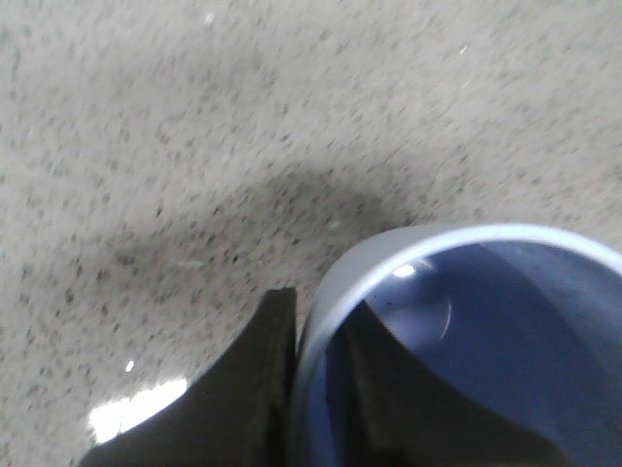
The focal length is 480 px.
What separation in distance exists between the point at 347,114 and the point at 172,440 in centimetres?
16.5

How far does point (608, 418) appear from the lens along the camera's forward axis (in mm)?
121

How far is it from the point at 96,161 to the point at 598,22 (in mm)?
235

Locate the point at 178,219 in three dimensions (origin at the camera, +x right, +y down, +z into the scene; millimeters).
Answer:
(-54, 3, 191)

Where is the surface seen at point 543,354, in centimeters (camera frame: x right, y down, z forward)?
(6.9, 4.2, 14.3)

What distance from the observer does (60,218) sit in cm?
18.5

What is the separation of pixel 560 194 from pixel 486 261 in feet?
0.277

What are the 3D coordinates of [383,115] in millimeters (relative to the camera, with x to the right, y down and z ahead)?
(31, -42, 209)

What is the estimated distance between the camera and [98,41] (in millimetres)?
192

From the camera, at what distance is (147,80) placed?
0.636 feet

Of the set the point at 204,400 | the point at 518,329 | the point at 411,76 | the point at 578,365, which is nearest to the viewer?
the point at 204,400

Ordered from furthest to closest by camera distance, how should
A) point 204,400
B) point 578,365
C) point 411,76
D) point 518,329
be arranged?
point 411,76 > point 518,329 > point 578,365 > point 204,400

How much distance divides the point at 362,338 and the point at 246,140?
12.4cm

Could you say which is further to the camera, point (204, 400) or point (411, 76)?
point (411, 76)

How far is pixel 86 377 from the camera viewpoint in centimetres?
18.1

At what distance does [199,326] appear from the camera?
18.9 centimetres

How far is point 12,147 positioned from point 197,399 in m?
0.157

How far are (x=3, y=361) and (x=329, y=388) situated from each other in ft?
0.441

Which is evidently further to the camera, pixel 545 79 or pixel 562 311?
pixel 545 79

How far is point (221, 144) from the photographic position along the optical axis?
197mm

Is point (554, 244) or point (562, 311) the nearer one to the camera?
point (554, 244)

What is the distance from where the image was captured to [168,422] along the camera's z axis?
6.6cm

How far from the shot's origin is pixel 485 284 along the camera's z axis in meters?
0.163
